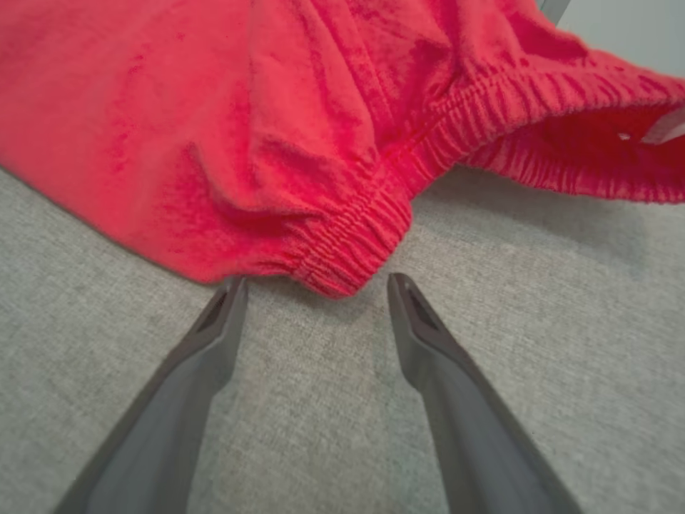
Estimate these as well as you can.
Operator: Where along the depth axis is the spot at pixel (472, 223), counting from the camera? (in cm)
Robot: 14.1
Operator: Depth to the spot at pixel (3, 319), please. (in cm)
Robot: 9.8
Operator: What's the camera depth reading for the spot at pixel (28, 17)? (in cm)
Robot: 13.6
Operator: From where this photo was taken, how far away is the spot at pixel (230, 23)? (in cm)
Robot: 13.9
